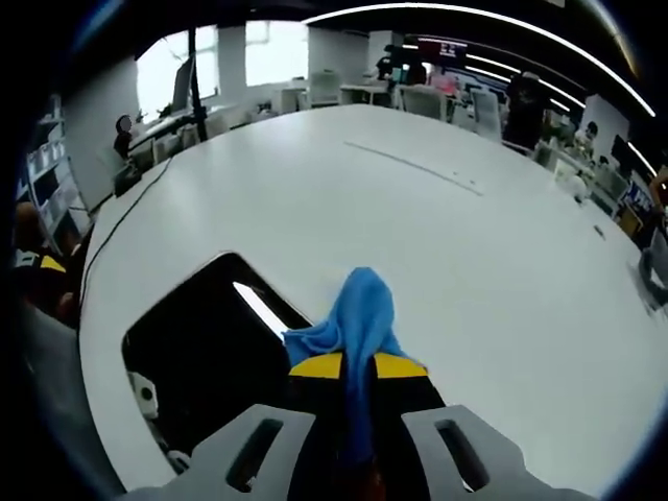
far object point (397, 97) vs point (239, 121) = point (239, 121)
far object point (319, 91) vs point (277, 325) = point (319, 91)
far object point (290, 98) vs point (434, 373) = point (290, 98)
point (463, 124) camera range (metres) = 1.77
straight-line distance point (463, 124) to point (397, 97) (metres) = 0.83
